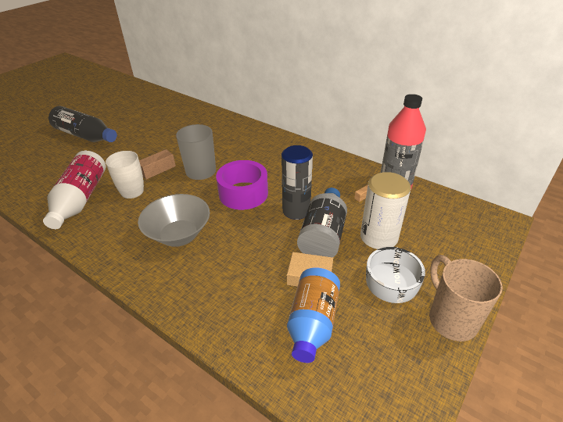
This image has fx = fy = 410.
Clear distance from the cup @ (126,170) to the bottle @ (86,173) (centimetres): 4 cm
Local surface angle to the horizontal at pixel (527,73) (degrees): 90 degrees
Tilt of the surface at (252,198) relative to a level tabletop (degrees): 90 degrees
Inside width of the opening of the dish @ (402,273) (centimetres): 8 cm
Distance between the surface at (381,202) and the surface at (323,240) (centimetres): 11 cm
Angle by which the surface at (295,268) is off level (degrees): 0 degrees
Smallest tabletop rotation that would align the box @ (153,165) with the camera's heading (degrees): 49 degrees
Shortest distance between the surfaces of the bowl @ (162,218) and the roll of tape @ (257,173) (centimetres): 5 cm
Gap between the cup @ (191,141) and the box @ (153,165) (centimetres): 3 cm
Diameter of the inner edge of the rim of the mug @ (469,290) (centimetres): 7 cm
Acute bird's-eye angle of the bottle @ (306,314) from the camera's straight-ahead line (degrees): 15 degrees
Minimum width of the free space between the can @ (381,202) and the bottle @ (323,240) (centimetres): 3 cm
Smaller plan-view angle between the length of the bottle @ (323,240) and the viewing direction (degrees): 16 degrees
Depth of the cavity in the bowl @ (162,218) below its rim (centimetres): 4 cm
